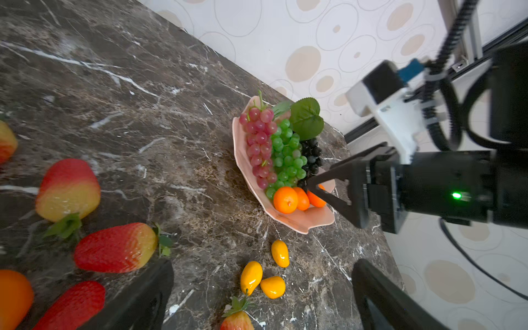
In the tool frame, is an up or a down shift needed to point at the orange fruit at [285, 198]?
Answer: You'd move down.
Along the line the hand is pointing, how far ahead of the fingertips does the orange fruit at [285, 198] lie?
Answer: That'd be 186 mm.
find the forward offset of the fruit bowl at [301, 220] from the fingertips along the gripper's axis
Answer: The fruit bowl at [301, 220]: 181 mm.
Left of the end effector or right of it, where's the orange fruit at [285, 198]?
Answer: The orange fruit at [285, 198]? right.
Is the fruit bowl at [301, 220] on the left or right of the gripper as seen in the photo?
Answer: Pretty sure it's right.
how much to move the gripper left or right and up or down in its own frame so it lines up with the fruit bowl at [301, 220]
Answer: It's 71 mm right and 135 mm down in the gripper's frame.
